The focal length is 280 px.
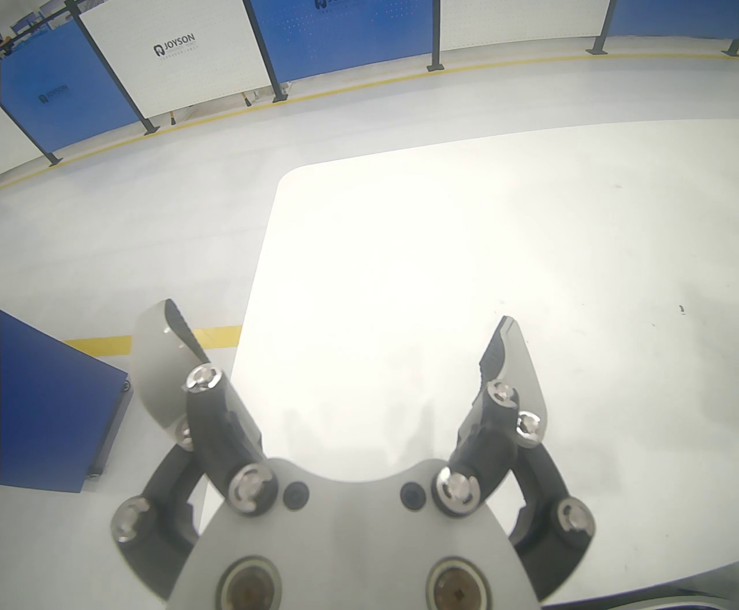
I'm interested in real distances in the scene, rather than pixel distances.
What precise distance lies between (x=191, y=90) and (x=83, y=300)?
2430 millimetres

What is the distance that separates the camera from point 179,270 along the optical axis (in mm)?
1491

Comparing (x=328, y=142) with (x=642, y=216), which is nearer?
(x=642, y=216)

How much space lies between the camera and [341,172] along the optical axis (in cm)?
50.2

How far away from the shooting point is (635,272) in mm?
293

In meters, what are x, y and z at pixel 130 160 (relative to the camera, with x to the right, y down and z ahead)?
(-2.250, -1.416, 2.578)

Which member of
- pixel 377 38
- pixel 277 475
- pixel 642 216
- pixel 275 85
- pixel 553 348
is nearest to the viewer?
pixel 277 475

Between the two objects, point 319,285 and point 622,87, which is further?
point 622,87

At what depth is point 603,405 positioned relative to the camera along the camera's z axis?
8.99 inches

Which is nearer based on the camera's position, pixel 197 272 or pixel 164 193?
pixel 197 272

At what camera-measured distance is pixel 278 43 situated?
7.562ft

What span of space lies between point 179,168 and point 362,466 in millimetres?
2811

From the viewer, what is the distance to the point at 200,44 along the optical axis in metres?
2.26

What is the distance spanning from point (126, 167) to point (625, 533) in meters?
3.67

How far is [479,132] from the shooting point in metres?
1.71

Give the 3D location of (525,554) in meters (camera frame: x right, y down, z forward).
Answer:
(0.039, 0.059, 0.061)

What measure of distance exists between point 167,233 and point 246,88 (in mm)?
1955

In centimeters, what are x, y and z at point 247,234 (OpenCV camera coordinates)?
(-63.0, -40.0, 155.7)

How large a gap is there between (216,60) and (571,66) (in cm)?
309.0

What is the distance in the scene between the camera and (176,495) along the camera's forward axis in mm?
72

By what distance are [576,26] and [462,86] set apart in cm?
121.6

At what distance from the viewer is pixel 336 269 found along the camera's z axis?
368 millimetres

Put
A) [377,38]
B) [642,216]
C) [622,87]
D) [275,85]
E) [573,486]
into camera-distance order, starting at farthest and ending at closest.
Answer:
1. [275,85]
2. [377,38]
3. [622,87]
4. [642,216]
5. [573,486]
